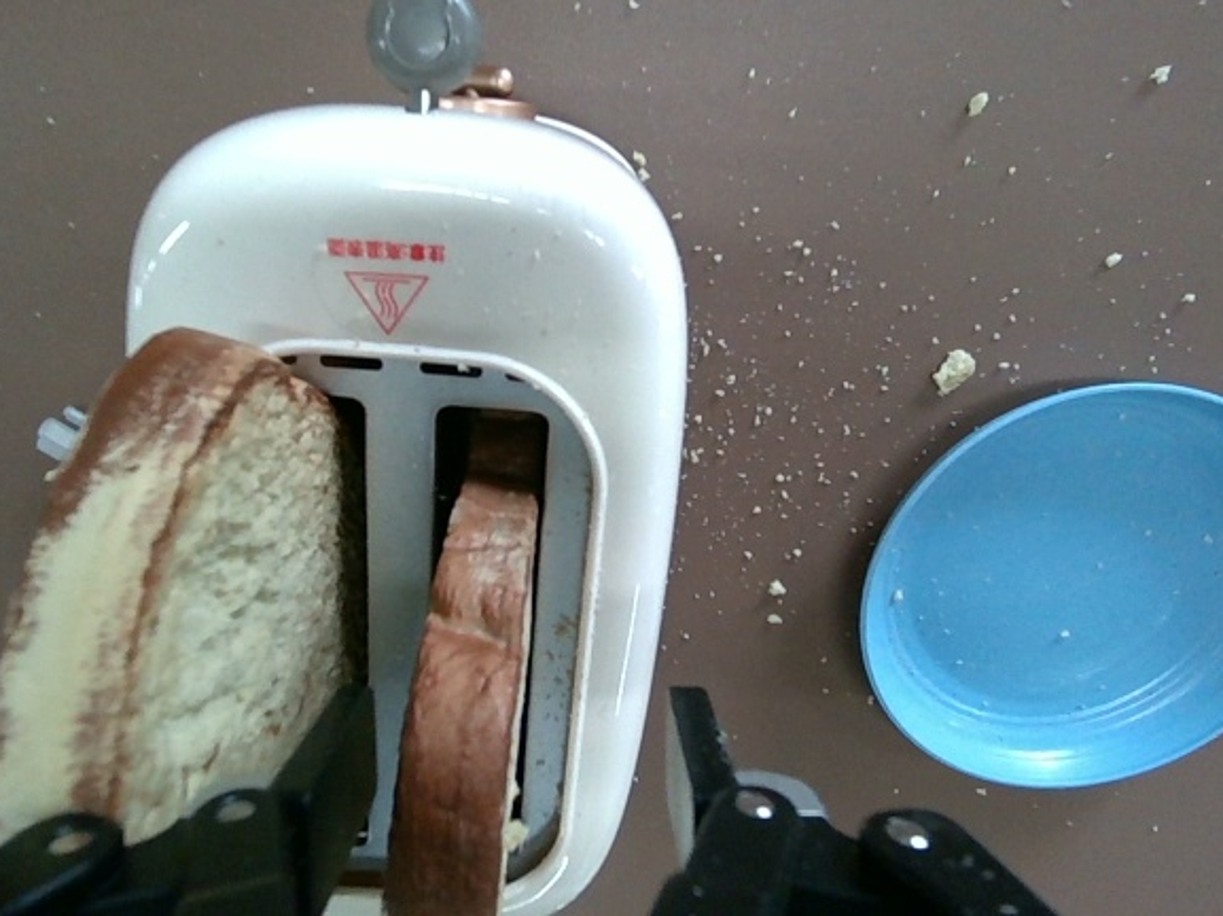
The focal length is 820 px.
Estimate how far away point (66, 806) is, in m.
0.102
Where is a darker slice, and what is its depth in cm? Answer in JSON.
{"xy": [467, 683], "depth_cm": 13.6}
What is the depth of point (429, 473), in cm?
18.8
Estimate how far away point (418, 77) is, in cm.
17.4
